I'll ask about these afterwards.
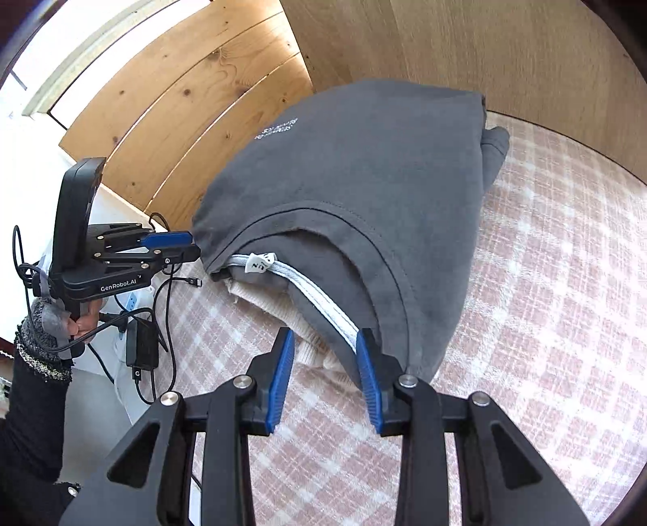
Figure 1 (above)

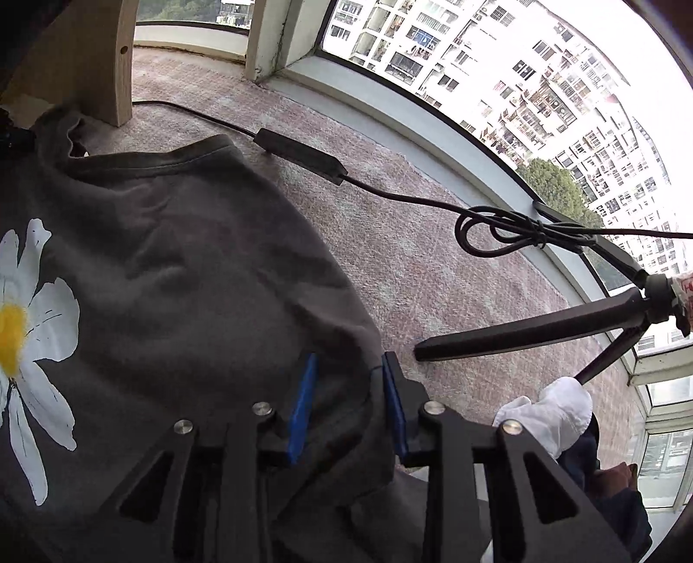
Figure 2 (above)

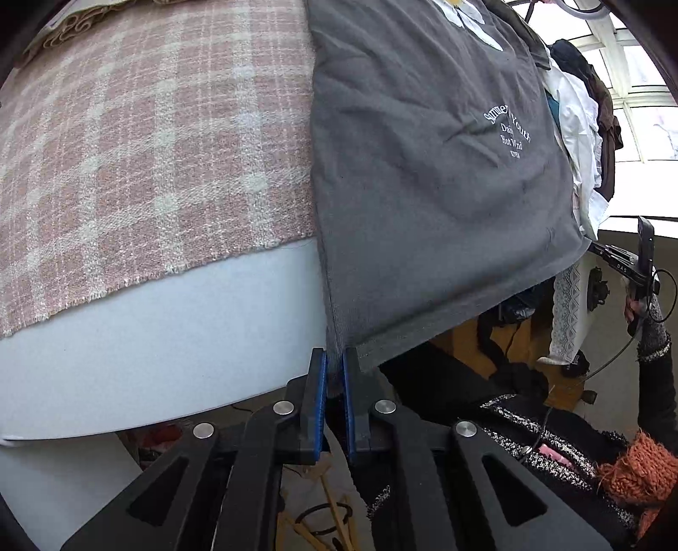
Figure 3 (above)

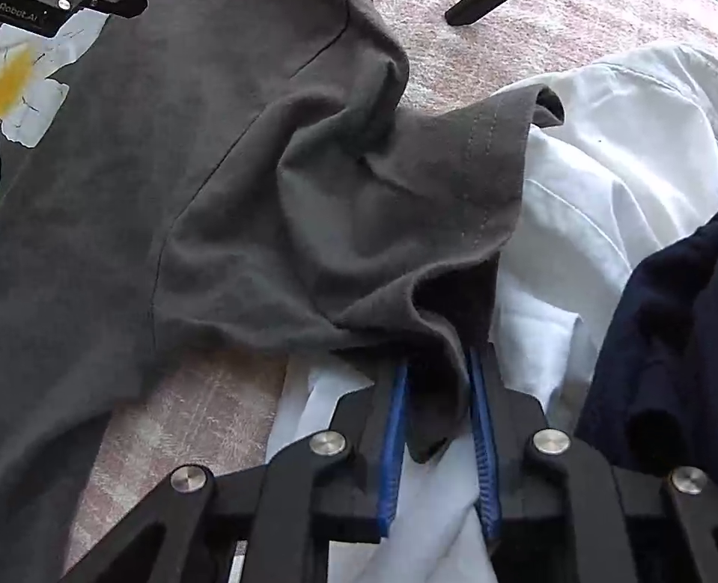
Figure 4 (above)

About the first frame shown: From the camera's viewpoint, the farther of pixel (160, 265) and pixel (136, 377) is pixel (136, 377).
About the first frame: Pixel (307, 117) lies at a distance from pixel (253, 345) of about 8.4 inches.
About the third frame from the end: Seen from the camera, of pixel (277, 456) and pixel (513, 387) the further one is pixel (513, 387).
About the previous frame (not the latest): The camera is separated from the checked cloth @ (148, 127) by 3.5 inches.
